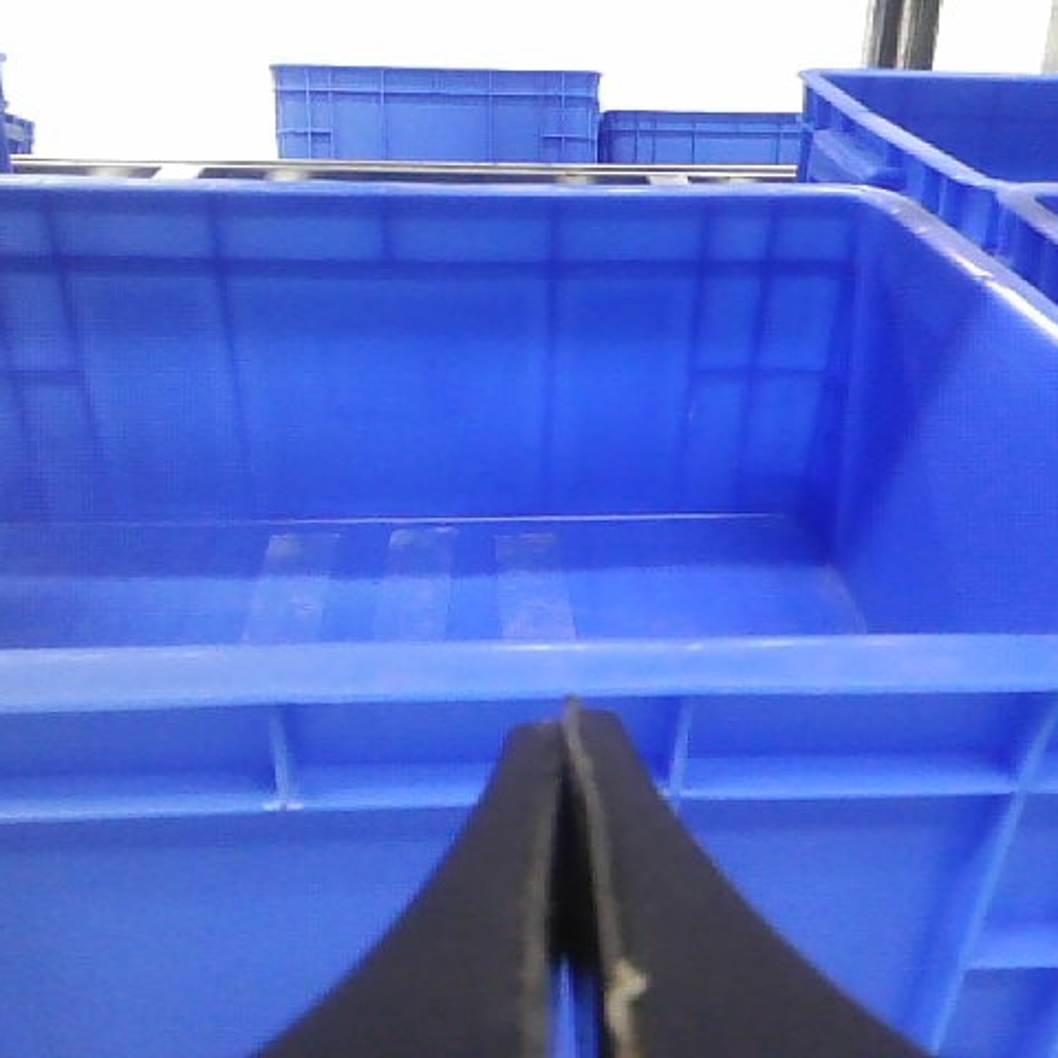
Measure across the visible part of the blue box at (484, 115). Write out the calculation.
True span ≈ 44.0 cm
Endpoints: (275, 111), (599, 118)
Span in pixels = sqrt((599 - 275)^2 + (118 - 111)^2) = 324 px
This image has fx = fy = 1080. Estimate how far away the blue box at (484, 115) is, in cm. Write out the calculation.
Depth = focal length * true span / span in pixels = 1080 * 44.0 / 324 = 146.7 cm
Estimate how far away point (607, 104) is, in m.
1.802
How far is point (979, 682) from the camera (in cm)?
18.3
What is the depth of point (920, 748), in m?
0.200
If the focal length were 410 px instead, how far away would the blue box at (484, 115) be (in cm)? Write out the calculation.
Depth = focal length * true span / span in pixels = 410 * 44.0 / 324 = 55.7 cm
